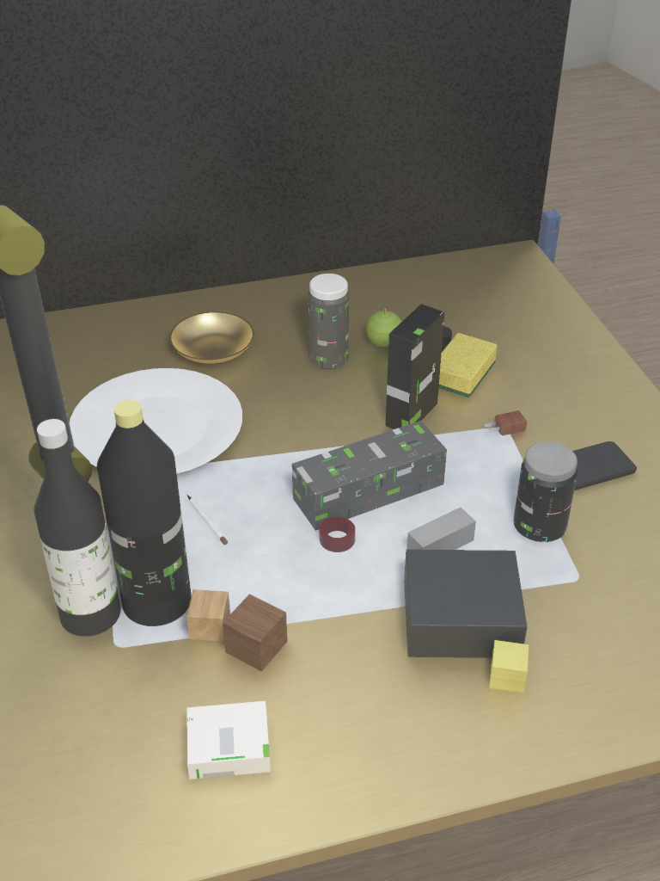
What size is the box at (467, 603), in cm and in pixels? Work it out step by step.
Real size ≈ 14.1 cm
Edges: (406, 603), (523, 603)
Size in the image = 523 - 406 = 117 px
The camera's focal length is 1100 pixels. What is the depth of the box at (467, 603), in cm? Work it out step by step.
Depth = focal length * real size / size in the image = 1100 * 14.1 / 117 = 132.6 cm
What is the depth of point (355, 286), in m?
1.972
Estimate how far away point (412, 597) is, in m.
1.329
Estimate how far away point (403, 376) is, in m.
1.592
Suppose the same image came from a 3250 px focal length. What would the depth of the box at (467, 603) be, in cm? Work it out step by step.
Depth = focal length * real size / size in the image = 3250 * 14.1 / 117 = 391.7 cm
